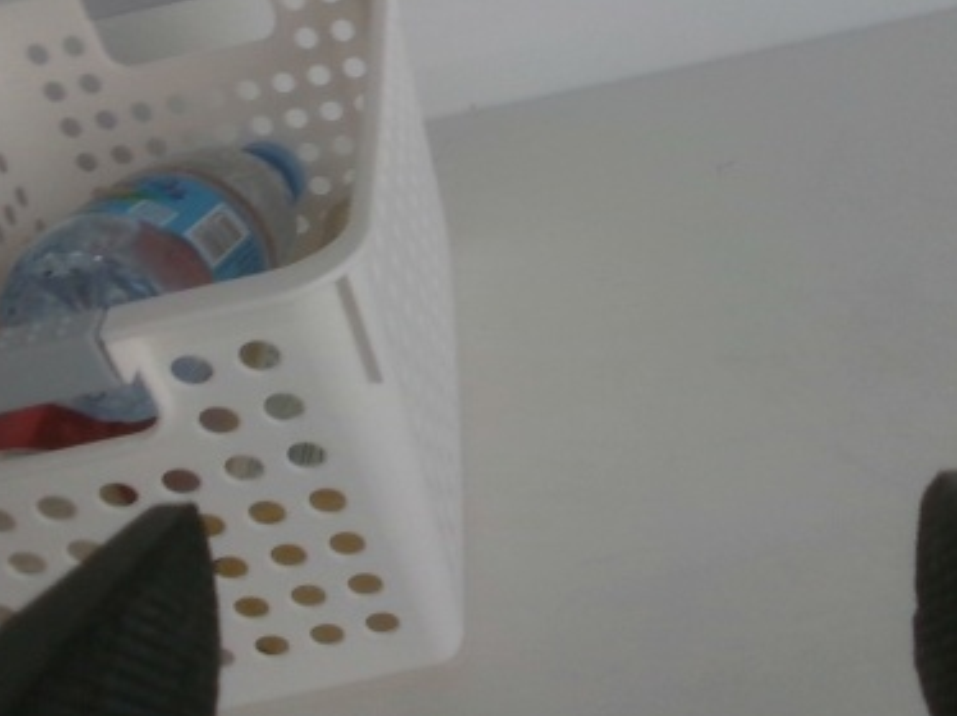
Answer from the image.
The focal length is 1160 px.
Compute the lateral displacement of the bottle located at (x=190, y=226) from the center of the fingertips. (in inches) Answer in a sentence. The sideways correction needed to align the end effector with the bottle located at (x=190, y=226) is 4.5 in to the left.
how far do the fingers have to go forward to get to the bottle located at (x=190, y=226)
(in inches) Answer in a sentence. Counting only the direction the gripper points, the bottle located at (x=190, y=226) is ahead of the jaw tips by 9.9 in.
